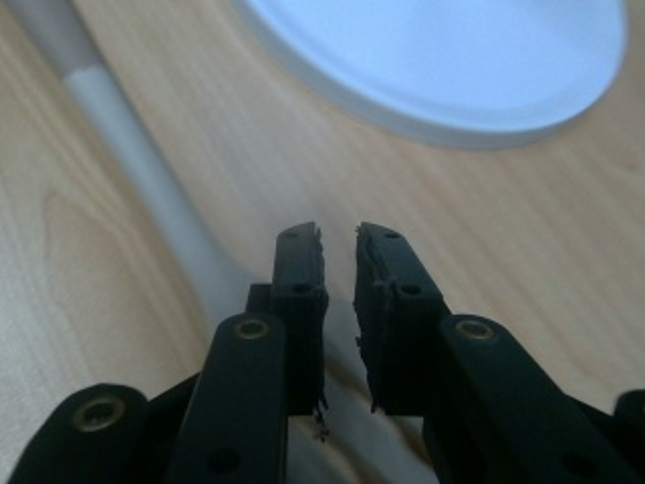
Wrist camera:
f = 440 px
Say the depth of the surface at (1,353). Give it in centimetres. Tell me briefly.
Estimated at 11.3 cm.
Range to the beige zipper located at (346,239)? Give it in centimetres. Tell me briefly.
I can't spot any beige zipper.
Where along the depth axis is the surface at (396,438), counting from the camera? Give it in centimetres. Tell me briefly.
Maybe 12.2 cm.
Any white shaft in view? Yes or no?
yes
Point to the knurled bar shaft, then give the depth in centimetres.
I can't tell, because I don't see any knurled bar shaft.
